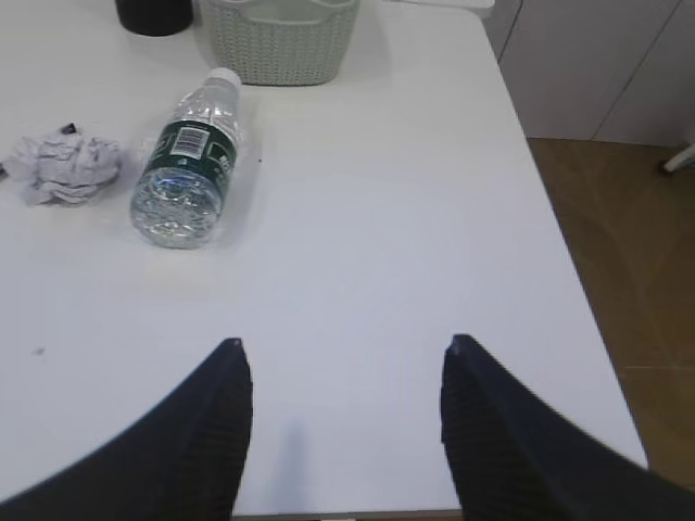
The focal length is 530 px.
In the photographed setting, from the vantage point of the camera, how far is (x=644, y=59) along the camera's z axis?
155.9 centimetres

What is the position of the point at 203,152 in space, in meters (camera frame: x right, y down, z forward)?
(-0.107, -0.064, 0.391)

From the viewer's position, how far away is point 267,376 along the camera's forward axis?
0.349 metres

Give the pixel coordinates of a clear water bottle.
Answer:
(187, 163)

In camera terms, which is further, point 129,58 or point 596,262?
point 596,262

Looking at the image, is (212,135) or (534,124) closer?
(212,135)

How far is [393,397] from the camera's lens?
0.351 meters

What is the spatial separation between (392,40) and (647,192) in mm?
1422

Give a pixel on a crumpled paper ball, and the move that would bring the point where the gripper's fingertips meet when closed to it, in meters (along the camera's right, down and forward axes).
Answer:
(63, 165), offset (-0.206, -0.079, 0.267)

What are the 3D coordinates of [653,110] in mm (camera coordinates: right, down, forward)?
(968, -416, 1716)

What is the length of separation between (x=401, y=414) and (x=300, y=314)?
0.098 metres

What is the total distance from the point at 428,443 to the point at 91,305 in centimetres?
24.1

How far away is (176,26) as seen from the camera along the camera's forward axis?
22.66 inches

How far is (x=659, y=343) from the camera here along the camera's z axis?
53.55 inches

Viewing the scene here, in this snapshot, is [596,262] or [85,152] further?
[596,262]

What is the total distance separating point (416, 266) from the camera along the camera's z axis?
0.421m

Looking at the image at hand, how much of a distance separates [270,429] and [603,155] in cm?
177.9

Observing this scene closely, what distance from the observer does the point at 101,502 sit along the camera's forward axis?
0.205ft

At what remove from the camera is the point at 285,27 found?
48.0cm
